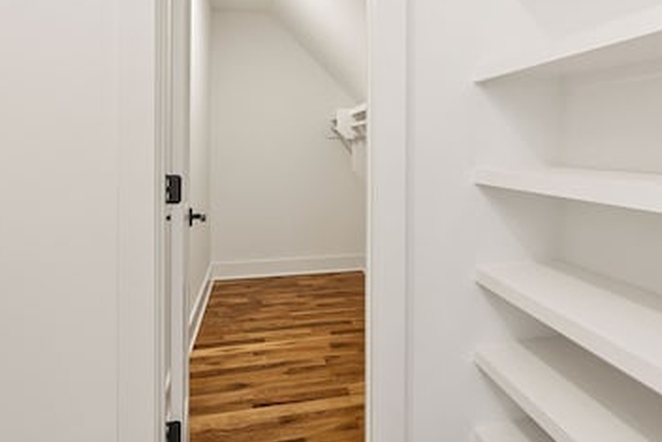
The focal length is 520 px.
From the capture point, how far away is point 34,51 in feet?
4.31

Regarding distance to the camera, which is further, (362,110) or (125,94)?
(362,110)

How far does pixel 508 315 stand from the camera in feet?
5.16

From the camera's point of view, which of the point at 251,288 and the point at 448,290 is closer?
the point at 448,290

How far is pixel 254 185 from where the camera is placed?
14.3 ft

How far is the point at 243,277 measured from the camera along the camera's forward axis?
14.4 ft

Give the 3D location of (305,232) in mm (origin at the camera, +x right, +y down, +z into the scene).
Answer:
(-176, 69, 4474)

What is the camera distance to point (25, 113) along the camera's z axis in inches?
52.5

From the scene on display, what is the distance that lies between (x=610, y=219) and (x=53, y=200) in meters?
1.43

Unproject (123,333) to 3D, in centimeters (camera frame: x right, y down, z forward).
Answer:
(-49, 26, 143)

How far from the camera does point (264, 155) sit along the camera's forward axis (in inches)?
172

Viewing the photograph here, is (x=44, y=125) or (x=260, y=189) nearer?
(x=44, y=125)

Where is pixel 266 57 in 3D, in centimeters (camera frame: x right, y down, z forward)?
(-50, -134, 423)

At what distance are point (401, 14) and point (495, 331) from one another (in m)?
0.98

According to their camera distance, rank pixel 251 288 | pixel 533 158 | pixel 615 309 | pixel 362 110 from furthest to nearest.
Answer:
pixel 251 288 → pixel 362 110 → pixel 533 158 → pixel 615 309

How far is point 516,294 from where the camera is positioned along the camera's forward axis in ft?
4.34

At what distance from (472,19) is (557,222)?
0.68 meters

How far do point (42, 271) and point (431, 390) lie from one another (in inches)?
41.8

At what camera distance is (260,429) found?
218cm

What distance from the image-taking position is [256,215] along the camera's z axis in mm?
4392

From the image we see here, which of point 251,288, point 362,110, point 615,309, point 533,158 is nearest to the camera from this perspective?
point 615,309

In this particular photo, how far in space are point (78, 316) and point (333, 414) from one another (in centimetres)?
116

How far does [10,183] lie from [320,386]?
5.11ft
